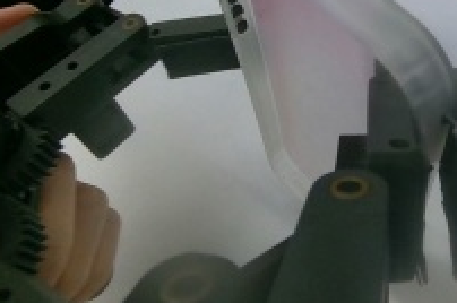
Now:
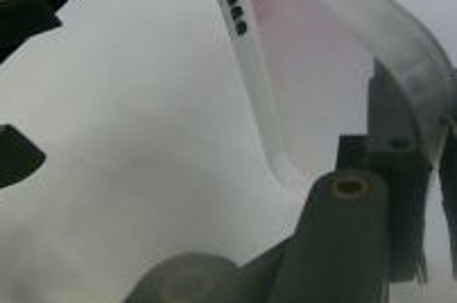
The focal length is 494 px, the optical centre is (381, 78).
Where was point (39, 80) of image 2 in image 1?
hidden
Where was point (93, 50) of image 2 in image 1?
hidden
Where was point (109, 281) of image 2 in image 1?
hidden
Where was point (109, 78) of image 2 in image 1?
hidden
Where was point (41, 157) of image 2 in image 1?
moved
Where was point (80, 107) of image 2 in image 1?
[154, 99]
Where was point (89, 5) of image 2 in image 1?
out of view
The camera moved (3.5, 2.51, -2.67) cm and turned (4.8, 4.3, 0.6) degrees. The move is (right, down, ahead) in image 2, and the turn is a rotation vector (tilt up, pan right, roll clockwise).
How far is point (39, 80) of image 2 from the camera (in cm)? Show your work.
Match in image 1: hidden, so can't triangulate
Depth ≈ 41.2 cm
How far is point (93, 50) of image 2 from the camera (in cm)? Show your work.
Match in image 1: hidden, so can't triangulate
Depth ≈ 40.7 cm
